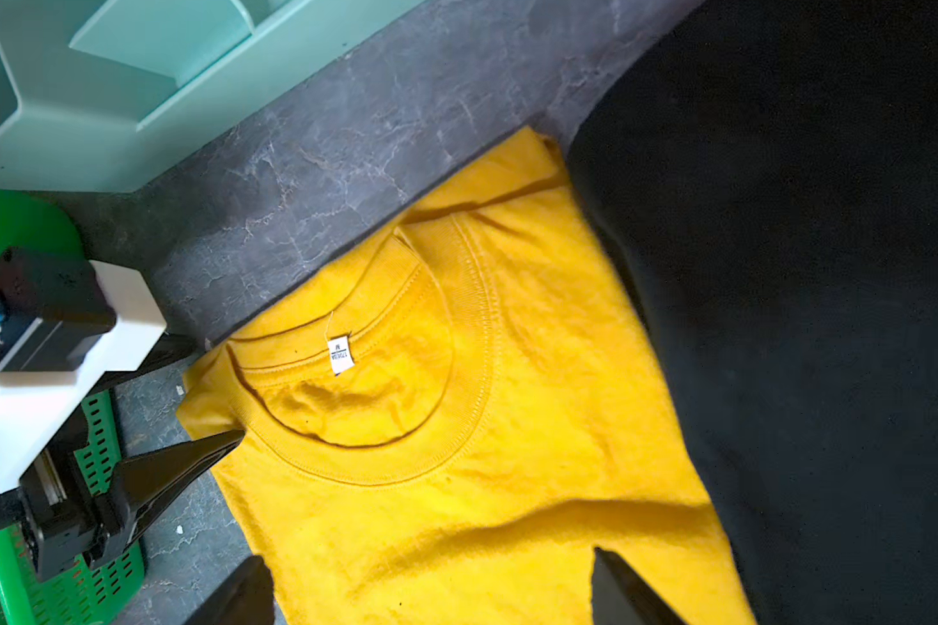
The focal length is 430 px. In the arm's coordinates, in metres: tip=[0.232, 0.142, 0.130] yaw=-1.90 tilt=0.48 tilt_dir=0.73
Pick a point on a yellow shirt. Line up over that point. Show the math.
Yellow shirt: pixel (429, 482)
Where the gripper would land: (528, 402)
Offset right in the picture ≈ -0.048 m
Offset up in the picture ≈ -0.050 m
Picture right, in the arm's axes = (cos(yaw), sin(yaw)) = (cos(-1.90), sin(-1.90)) = (-0.323, -0.946)
Picture up, in the arm's axes = (-sin(yaw), cos(yaw)) = (0.946, -0.323)
Move = offset right × picture right + offset up × picture up = -0.048 × (-0.323, -0.946) + (-0.050) × (0.946, -0.323) = (-0.032, 0.062) m
Target = tip + move = (0.232, 0.142) + (-0.032, 0.062) = (0.200, 0.204) m
Distance to move = √((-0.032)² + 0.062²) = 0.070 m
Lined up before the move (within 0.02 m)? 0.070 ≥ 0.02, so no
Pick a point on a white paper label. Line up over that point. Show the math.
White paper label: pixel (339, 347)
Where the gripper would land: (528, 402)
Offset right in the picture ≈ -0.097 m
Offset up in the picture ≈ 0.014 m
Picture right, in the arm's axes = (cos(yaw), sin(yaw)) = (cos(-1.90), sin(-1.90)) = (-0.323, -0.946)
Picture up, in the arm's axes = (-sin(yaw), cos(yaw)) = (0.946, -0.323)
Move = offset right × picture right + offset up × picture up = -0.097 × (-0.323, -0.946) + 0.014 × (0.946, -0.323) = (0.045, 0.087) m
Target = tip + move = (0.232, 0.142) + (0.045, 0.087) = (0.277, 0.229) m
Distance to move = √(0.045² + 0.087²) = 0.098 m
Lined up before the move (within 0.02 m)? 0.098 ≥ 0.02, so no
